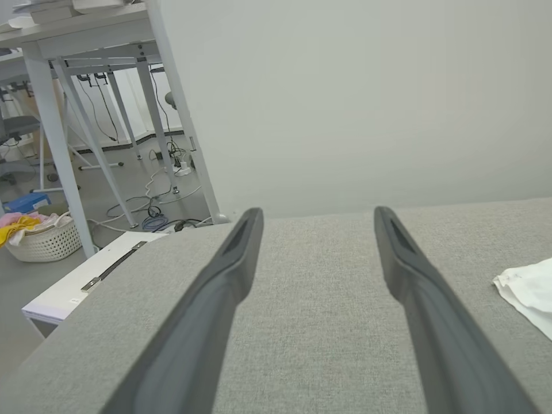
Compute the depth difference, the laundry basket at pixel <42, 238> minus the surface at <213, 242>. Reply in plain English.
Depth difference is 27.5 in.
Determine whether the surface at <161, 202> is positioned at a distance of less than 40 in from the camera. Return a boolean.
false
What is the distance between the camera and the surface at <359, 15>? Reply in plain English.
It's roughly 19.1 in from the lens.
